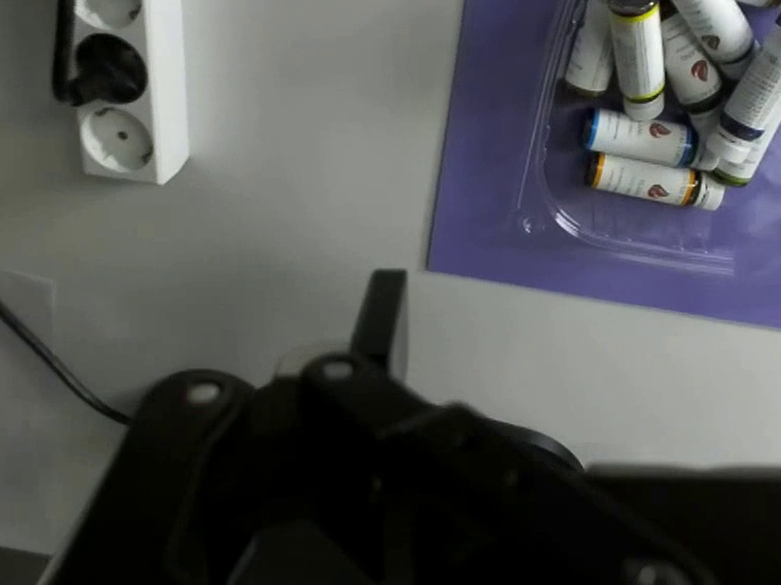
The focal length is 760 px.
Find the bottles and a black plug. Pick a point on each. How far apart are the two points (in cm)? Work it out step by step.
Bottles: at (639, 136), depth ≈ 42.0 cm
Black plug: at (114, 68), depth ≈ 40.3 cm
Difference across the image ≈ 28.5 cm
Depth difference = 42.0 − 40.3 = 1.7 cm
Straight-line distance = √(difference across the image² + depth difference²) = √(28.5² + 1.7²) = 28.6 cm
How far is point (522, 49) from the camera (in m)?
0.42
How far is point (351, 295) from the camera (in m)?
0.52
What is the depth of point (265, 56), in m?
0.44
